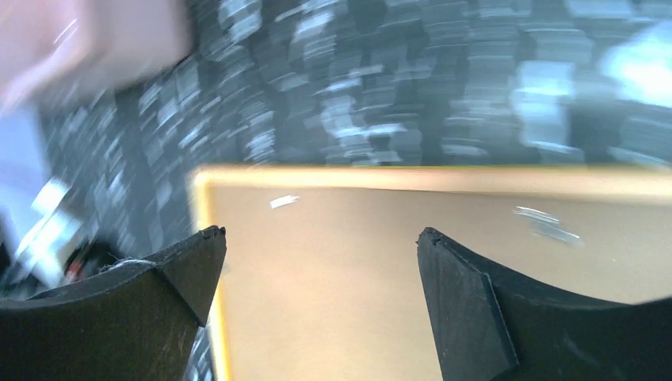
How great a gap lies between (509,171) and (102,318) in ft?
0.736

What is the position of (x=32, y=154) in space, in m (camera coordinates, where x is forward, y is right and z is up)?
(0.632, -0.565, 0.074)

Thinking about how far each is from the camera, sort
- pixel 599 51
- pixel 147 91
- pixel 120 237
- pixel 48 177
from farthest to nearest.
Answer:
pixel 48 177 → pixel 120 237 → pixel 147 91 → pixel 599 51

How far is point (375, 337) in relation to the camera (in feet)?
0.990

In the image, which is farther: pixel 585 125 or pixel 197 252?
pixel 585 125

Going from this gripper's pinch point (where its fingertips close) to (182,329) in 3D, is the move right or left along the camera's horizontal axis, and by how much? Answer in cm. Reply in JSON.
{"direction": "left", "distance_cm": 4.1}

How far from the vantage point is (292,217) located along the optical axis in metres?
0.331

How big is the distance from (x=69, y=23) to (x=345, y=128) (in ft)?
0.742

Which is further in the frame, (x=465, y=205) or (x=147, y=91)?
(x=147, y=91)

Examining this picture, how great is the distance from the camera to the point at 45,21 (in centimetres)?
25.6

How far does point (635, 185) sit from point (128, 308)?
242 millimetres

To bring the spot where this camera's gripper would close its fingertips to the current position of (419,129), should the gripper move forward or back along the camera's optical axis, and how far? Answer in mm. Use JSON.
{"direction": "forward", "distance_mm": 102}

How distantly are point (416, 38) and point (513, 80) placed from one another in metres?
0.073

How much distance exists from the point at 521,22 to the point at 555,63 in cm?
3.3

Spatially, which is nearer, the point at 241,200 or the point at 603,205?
the point at 603,205

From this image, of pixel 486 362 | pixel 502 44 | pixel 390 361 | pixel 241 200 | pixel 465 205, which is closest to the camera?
pixel 486 362

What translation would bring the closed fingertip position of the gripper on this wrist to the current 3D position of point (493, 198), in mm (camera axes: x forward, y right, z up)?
(80, 113, 15)

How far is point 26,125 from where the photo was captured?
624mm

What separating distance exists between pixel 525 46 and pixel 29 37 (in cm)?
36.5

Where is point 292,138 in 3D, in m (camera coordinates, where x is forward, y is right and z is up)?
(0.317, -0.040, 0.051)

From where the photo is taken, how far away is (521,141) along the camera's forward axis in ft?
0.714

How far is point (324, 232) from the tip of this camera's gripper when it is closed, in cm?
16.5

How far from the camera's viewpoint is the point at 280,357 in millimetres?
367

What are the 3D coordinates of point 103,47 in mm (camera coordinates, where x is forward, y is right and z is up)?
(283, -194, 122)

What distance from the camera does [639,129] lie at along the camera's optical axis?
186 mm

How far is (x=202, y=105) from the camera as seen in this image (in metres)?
0.375

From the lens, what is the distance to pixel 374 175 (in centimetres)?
27.2
